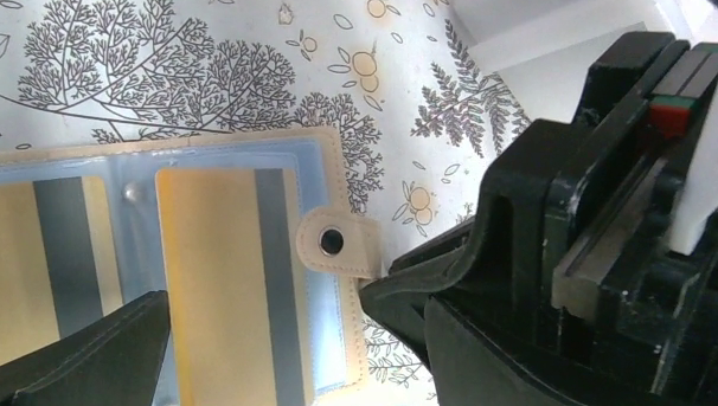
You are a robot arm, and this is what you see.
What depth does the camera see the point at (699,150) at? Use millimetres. It's 88 millimetres away.
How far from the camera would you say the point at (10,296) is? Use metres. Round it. Estimated at 0.14 metres.
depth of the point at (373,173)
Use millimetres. Its depth is about 210 millimetres.
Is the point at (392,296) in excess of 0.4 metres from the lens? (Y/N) N.
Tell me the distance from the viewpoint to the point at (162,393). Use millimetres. It's about 162 millimetres away.
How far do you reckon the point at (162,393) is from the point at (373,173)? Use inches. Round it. Roughly 5 inches.
